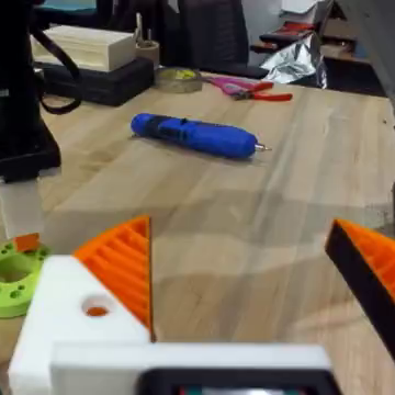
> Could you tell me the width of the screwdriver at 193,135 (cm)?
4.7 cm
> The screwdriver at 193,135 — how long is it (cm)?
21.6 cm
> Camera distance of the screwdriver at 193,135 (cm)?
60.9 cm
